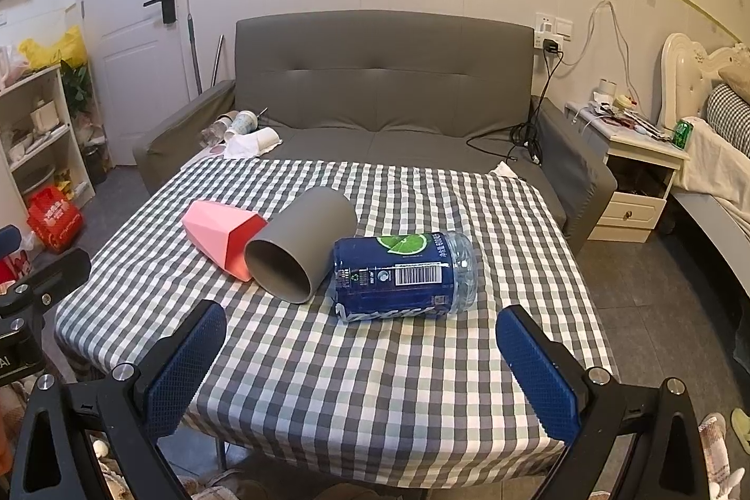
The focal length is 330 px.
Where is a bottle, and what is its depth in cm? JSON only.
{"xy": [387, 276], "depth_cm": 23.6}
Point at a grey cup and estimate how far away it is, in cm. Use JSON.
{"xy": [317, 216], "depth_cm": 28.4}
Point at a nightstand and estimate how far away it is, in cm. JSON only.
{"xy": [636, 214], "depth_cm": 98.7}
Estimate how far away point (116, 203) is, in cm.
136.1
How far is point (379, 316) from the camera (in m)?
0.249
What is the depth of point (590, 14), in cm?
89.3
